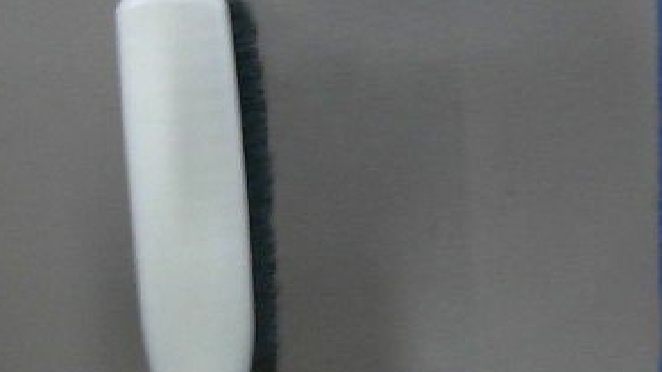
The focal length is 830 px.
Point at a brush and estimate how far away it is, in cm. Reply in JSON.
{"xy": [186, 36], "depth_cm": 31.9}
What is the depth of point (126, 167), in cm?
34.3
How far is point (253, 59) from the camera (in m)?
0.338
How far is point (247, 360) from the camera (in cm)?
34.0
